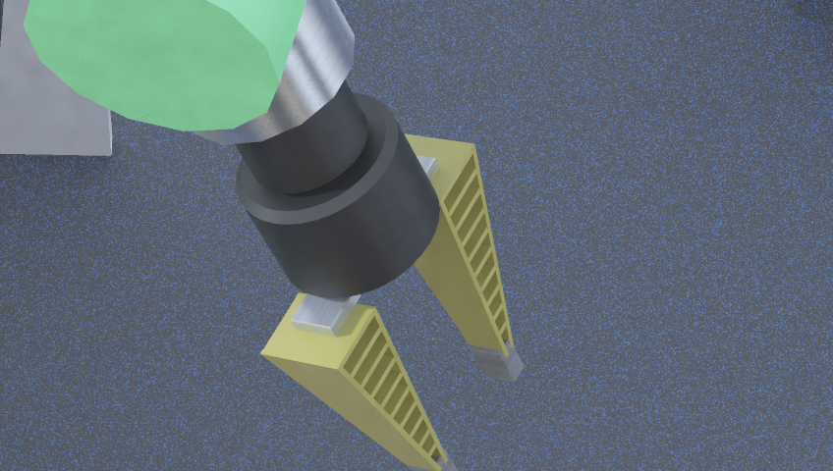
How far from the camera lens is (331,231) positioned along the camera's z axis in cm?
112.3

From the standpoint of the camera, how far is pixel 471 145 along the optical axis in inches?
47.10

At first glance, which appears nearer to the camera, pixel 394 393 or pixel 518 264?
pixel 394 393

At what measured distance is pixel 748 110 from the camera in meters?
2.638

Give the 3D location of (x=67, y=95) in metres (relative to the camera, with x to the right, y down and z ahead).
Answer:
(-0.298, -0.119, 2.499)

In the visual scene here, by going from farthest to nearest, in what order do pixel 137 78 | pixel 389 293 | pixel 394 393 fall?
1. pixel 389 293
2. pixel 394 393
3. pixel 137 78

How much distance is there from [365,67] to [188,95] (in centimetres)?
159.2

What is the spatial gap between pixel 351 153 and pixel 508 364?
177 millimetres

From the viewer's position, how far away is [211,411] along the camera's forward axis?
245.8 cm

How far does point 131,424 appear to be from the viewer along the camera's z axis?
8.031ft

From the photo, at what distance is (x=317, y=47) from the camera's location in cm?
107.5

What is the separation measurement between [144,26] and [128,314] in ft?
4.897

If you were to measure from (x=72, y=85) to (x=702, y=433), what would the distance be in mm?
1465

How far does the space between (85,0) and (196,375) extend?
1.471 metres

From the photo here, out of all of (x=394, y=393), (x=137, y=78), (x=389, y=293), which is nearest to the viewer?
(x=137, y=78)

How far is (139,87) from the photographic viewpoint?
1.058 metres

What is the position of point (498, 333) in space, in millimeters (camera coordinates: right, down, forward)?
(35, 42, 1247)

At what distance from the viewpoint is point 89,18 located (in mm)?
1027

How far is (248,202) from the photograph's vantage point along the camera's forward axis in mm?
1136

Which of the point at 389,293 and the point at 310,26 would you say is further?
the point at 389,293

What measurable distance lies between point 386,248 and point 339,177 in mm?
35

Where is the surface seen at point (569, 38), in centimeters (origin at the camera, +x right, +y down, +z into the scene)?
(13.9, -18.0, 266.9)

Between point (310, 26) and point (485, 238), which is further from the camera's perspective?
point (485, 238)
